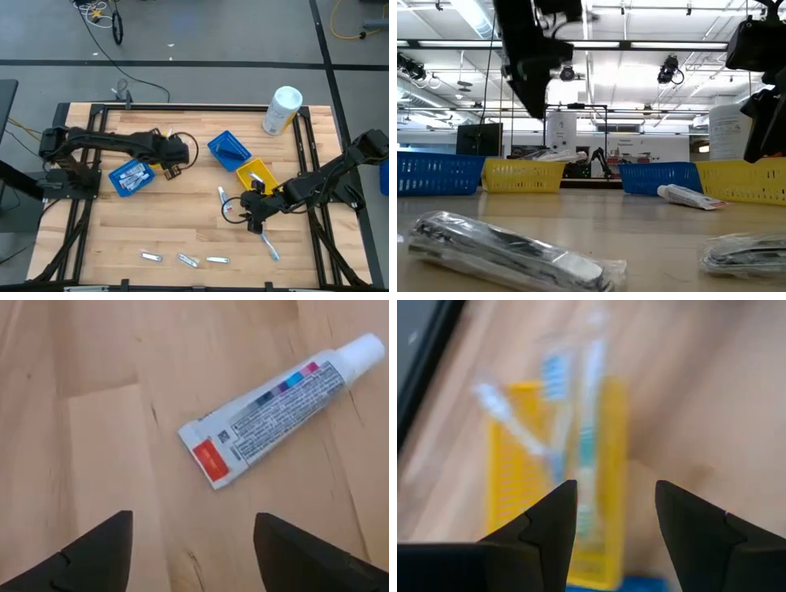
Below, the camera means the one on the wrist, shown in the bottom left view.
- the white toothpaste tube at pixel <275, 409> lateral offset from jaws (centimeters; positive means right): 3.9
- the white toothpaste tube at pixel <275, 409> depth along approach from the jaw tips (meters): 0.059
